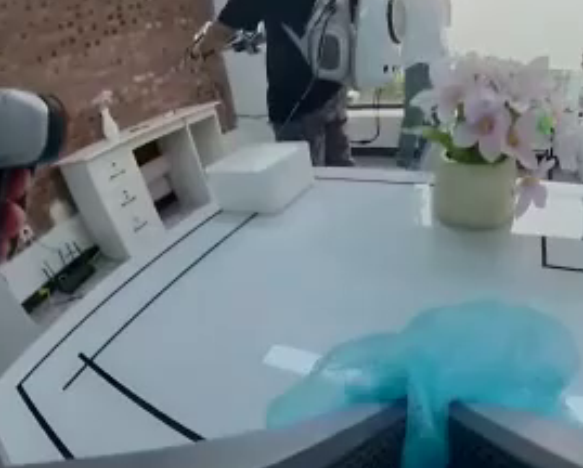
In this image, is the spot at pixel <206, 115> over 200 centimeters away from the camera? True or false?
true
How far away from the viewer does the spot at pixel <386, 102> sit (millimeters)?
Roughly 2967 millimeters from the viewpoint.
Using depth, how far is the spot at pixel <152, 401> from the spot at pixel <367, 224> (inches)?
Around 11.7 inches, point to point.
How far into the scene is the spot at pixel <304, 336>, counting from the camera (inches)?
It's roughly 11.2 inches from the lens.
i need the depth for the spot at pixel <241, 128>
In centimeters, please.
Depth: 370.9 centimeters.
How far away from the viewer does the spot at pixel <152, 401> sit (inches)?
Somewhere near 10.8 inches.
